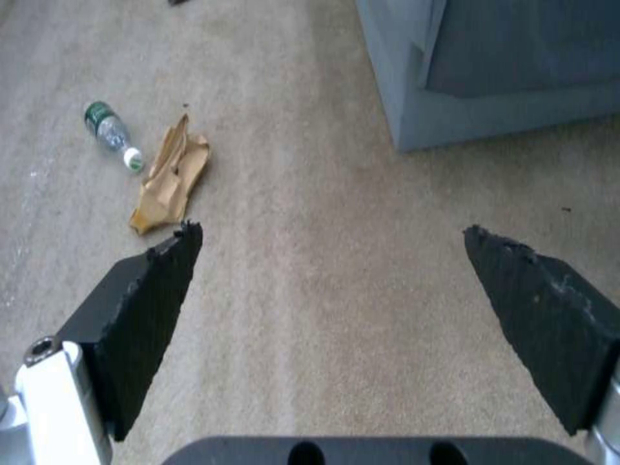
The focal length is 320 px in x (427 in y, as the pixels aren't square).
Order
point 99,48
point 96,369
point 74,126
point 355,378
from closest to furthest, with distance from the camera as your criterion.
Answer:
point 96,369, point 355,378, point 74,126, point 99,48

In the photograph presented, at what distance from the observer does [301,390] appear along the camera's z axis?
1.399ft

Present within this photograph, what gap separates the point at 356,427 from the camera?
1.314 feet

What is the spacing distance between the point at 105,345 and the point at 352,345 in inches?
16.05

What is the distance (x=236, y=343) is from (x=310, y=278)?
13.3cm

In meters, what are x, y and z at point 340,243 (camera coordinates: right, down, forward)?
(0.049, 0.011, 0.516)

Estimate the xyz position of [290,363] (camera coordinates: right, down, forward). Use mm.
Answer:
(-28, 137, 444)

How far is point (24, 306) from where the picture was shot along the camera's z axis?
53.4cm

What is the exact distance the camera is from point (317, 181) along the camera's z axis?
577 mm

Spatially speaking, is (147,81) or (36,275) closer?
(36,275)

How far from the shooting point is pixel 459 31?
0.353m

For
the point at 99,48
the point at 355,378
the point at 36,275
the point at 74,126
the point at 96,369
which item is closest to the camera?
the point at 96,369

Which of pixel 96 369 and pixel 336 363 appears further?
pixel 336 363

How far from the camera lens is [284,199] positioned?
56.8 cm

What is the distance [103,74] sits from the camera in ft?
2.656

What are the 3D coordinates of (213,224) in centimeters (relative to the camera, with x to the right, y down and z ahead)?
(-17.4, -1.3, 56.3)

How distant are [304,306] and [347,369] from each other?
3.72 inches

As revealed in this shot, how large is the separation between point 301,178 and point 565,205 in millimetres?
430

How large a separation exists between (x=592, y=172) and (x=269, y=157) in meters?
0.551

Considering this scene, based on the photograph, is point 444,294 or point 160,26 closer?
point 444,294

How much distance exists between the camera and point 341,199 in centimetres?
55.2

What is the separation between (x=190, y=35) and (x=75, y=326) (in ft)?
3.009

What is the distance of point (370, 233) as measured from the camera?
20.37 inches
